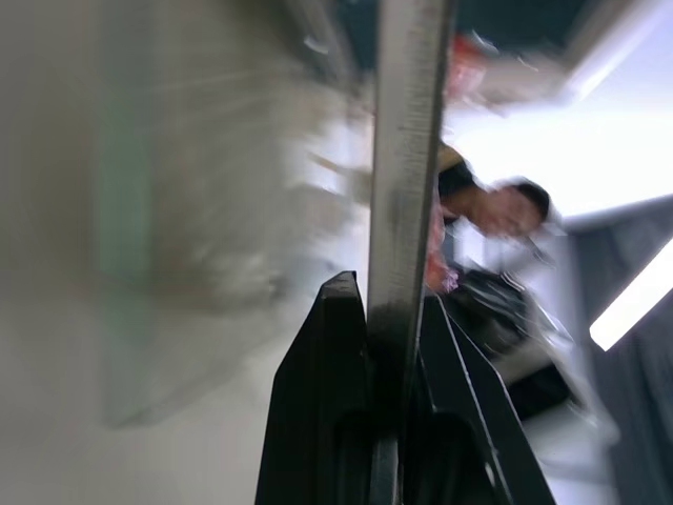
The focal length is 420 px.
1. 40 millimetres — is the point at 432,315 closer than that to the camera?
No.
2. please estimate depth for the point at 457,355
65 millimetres.
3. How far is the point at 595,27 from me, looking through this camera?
265 millimetres.
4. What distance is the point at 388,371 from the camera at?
63 millimetres.
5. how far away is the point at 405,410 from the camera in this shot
64 millimetres.
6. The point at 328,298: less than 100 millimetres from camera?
Yes.
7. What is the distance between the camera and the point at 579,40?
275 millimetres.
